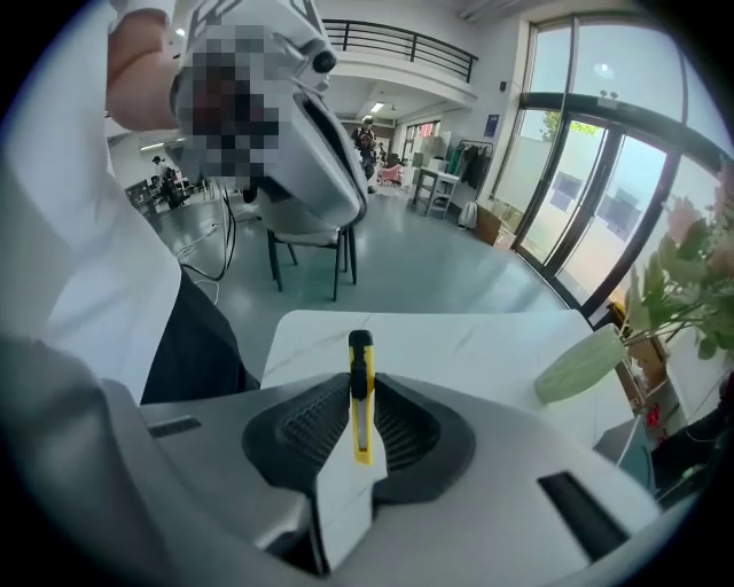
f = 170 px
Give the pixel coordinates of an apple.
can't see any apple

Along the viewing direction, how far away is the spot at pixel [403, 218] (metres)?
roughly 2.70 meters

